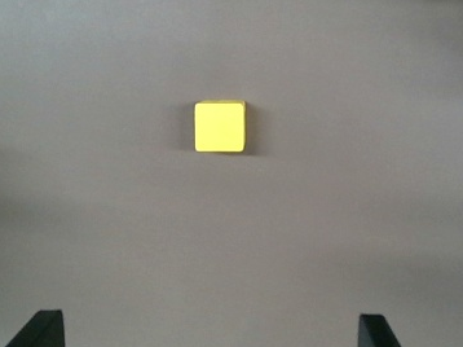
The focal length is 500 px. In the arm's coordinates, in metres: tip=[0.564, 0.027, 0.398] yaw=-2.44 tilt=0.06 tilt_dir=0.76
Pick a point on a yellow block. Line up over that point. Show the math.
Yellow block: pixel (221, 117)
Going straight down, the gripper lands at: (258, 155)
Error right in the image ≈ -0.035 m
Error up in the image ≈ 0.045 m
Image right, in the arm's axes = (cos(yaw), sin(yaw)) = (cos(-2.44), sin(-2.44)) = (-0.764, -0.645)
Image up, in the arm's axes = (-sin(yaw), cos(yaw)) = (0.645, -0.764)
Move = error right × image right + error up × image up = -0.035 × (-0.764, -0.645) + 0.045 × (0.645, -0.764) = (0.056, -0.012) m
New position = tip + move = (0.564, 0.027) + (0.056, -0.012) = (0.620, 0.015) m
Length of the move = √(0.056² + (-0.012)²) = 0.057 m
Lined up to begin with (within 0.02 m)? 0.057 ≥ 0.02, so no
